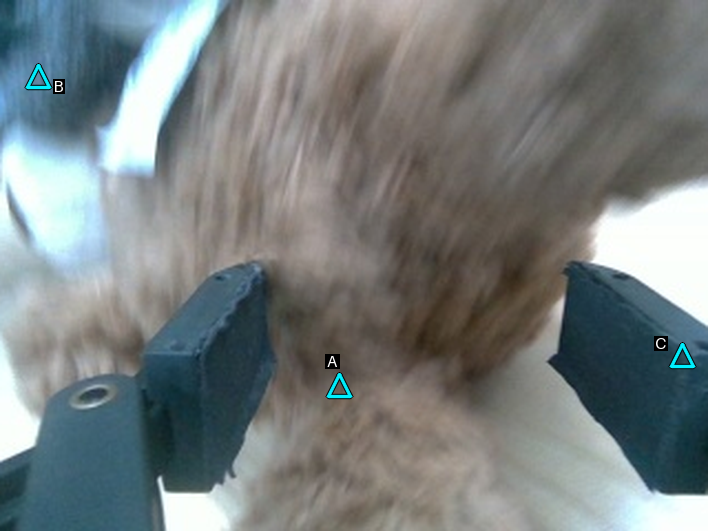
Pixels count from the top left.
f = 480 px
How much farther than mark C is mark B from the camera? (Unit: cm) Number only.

11.8

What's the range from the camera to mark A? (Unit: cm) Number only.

12.0

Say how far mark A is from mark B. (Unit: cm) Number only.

16.7

